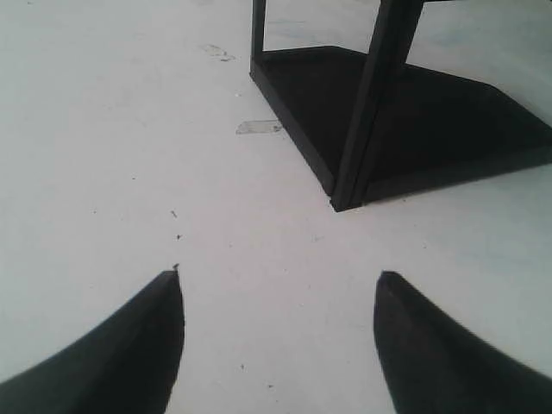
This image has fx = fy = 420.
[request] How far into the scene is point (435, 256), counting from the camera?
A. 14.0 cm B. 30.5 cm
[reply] B
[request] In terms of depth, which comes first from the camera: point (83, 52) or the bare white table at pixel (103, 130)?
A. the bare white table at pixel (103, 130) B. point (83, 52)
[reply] A
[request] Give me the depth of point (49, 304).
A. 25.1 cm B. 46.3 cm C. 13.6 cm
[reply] A
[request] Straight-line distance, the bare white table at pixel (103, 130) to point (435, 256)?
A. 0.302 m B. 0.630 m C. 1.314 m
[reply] A
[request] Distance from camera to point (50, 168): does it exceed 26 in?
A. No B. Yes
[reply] A
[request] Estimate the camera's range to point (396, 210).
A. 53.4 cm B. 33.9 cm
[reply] B
